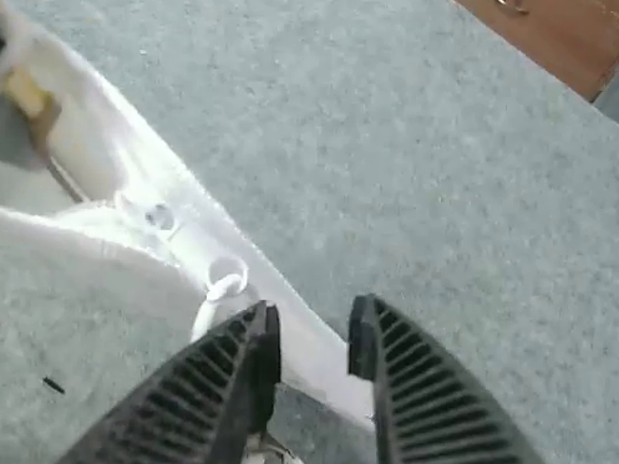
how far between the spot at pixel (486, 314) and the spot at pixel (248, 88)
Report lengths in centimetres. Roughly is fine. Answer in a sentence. In the real scene, the spot at pixel (486, 314) and the spot at pixel (248, 88) are separated by 24 centimeters, point to point.
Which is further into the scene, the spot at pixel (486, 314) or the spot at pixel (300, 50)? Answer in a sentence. Out of the spot at pixel (486, 314) and the spot at pixel (300, 50), the one further from the camera is the spot at pixel (300, 50).
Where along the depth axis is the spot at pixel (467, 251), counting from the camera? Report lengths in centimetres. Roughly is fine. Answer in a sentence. The spot at pixel (467, 251) lies at roughly 38 centimeters from the camera.
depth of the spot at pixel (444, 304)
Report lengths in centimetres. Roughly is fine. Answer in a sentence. The photo places the spot at pixel (444, 304) at a depth of 36 centimeters.
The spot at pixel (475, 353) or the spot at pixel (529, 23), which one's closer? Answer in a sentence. Of the spot at pixel (529, 23) and the spot at pixel (475, 353), nearest the camera position is the spot at pixel (475, 353).
